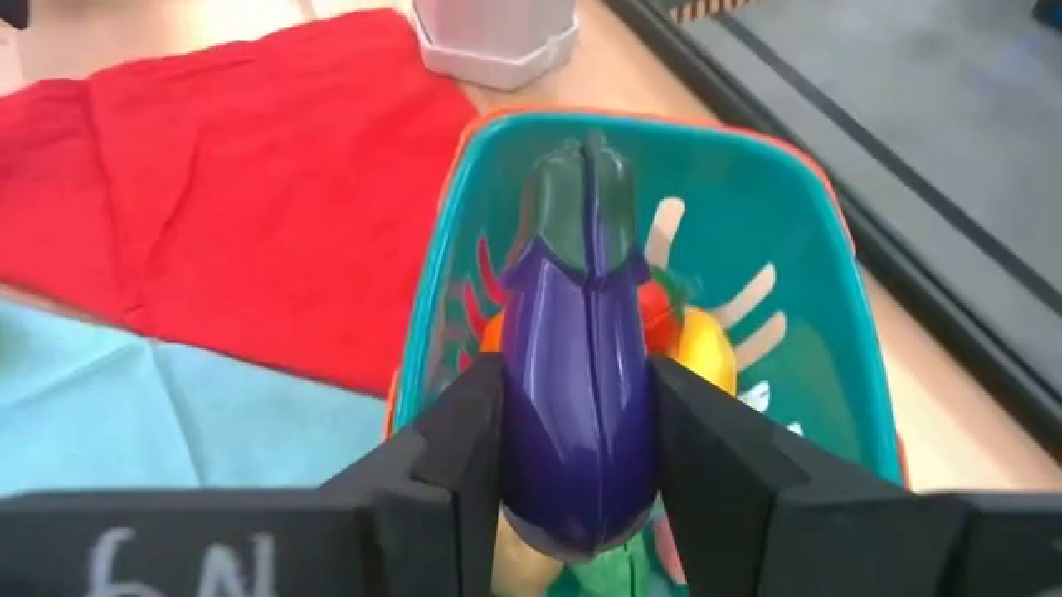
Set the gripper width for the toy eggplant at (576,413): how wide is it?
From the image, the width of the toy eggplant at (576,413) is estimated at 26 mm.
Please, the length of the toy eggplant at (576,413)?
In the real world, the longest dimension of the toy eggplant at (576,413) is about 76 mm.
